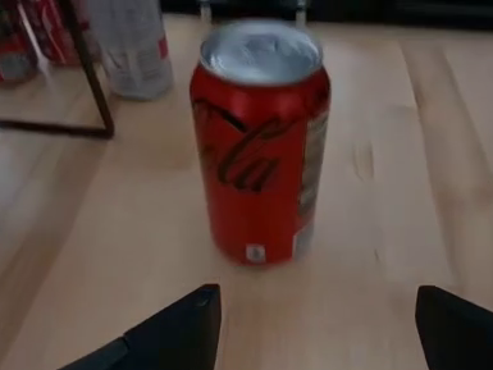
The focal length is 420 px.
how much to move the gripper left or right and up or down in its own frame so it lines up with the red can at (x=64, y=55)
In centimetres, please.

21.7 cm left; 8.1 cm up

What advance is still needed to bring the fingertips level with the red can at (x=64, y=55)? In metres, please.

0.320 m

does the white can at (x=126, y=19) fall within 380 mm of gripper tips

Yes

